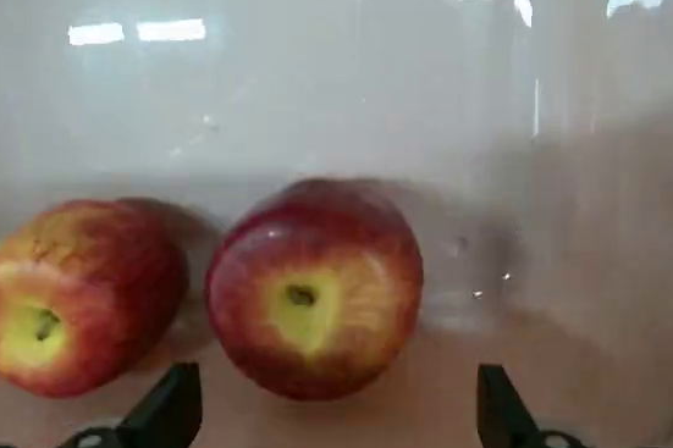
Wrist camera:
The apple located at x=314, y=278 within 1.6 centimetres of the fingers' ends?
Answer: No.
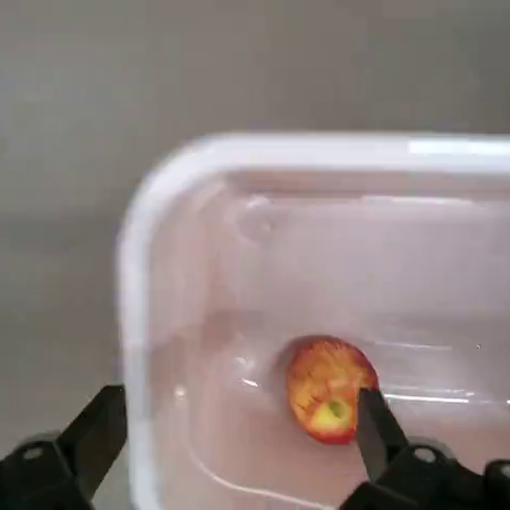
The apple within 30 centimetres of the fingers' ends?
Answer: Yes.
